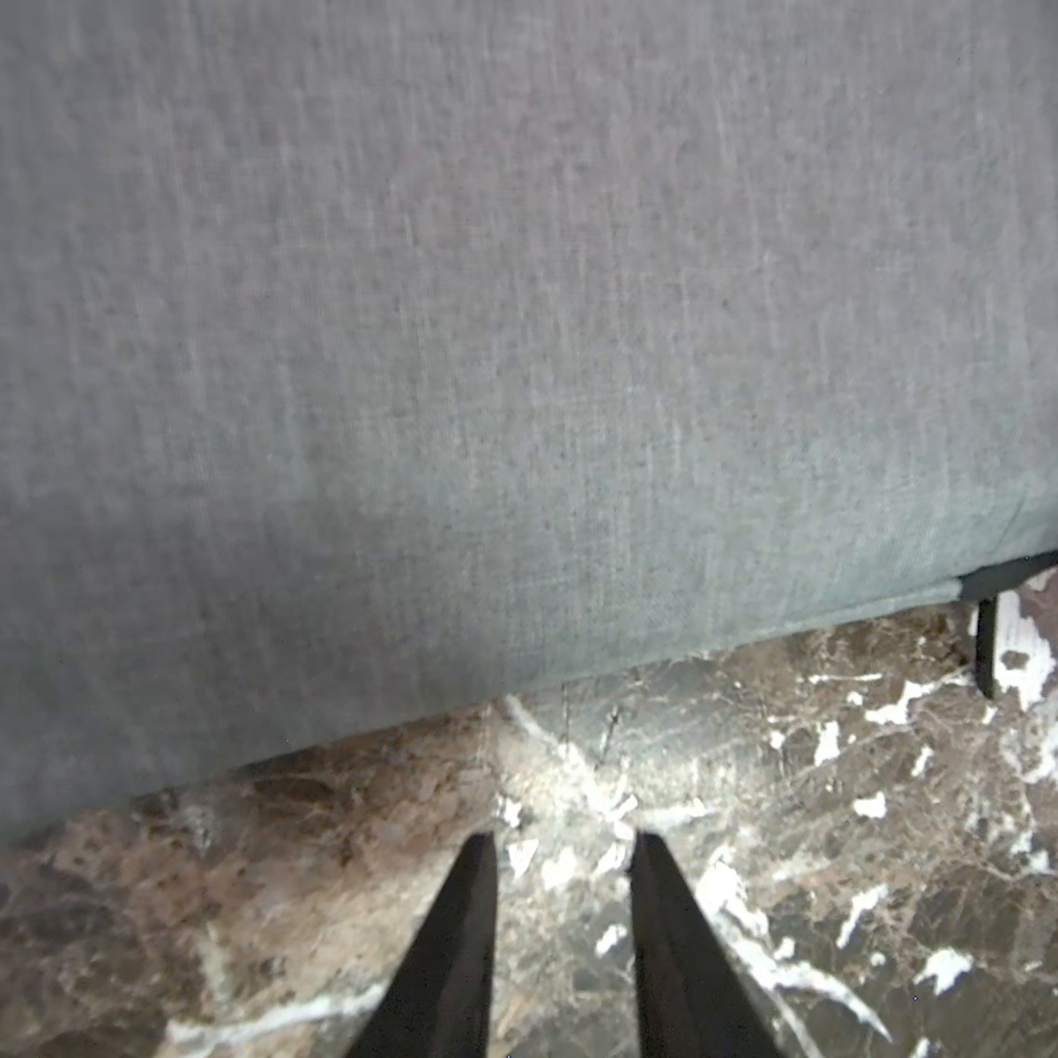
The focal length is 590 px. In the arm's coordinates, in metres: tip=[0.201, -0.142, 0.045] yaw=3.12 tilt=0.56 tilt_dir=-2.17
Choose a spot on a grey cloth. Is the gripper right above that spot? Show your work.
Grey cloth: at (327, 372)
Where the gripper would land: (511, 769)
Offset right in the image ≈ -0.035 m
Offset up in the image ≈ 0.071 m
Image right, in the arm's axes = (cos(yaw), sin(yaw)) = (cos(3.12), sin(3.12)) = (-1.000, 0.022)
Image up, in the arm's axes = (-sin(yaw), cos(yaw)) = (-0.022, -1.000)
Move = offset right × image right + offset up × image up = -0.035 × (-1.000, 0.022) + 0.071 × (-0.022, -1.000) = (0.033, -0.072) m
Target = tip + move = (0.201, -0.142) + (0.033, -0.072) = (0.234, -0.214) m
Length of the move = √(0.033² + (-0.072)²) = 0.079 m
Lined up (within 0.02 m)? 0.079 ≥ 0.02, so no
